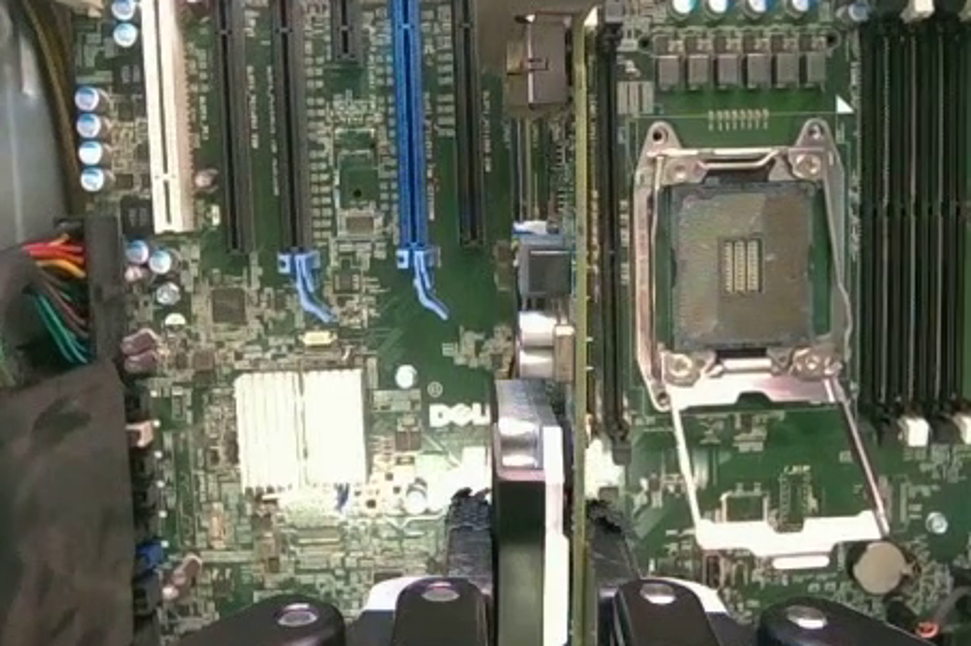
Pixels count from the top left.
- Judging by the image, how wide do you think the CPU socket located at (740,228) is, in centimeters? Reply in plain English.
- The breadth of the CPU socket located at (740,228) is about 7.6 cm.
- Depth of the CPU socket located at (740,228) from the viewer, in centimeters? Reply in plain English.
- The z-distance from the camera to the CPU socket located at (740,228) is 30.4 cm.
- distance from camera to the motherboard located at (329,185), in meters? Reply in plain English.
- The distance from the camera to the motherboard located at (329,185) is 0.300 m.
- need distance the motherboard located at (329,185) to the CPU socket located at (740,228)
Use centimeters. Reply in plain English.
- The vector from the motherboard located at (329,185) to the CPU socket located at (740,228) has a length of 14.7 cm.
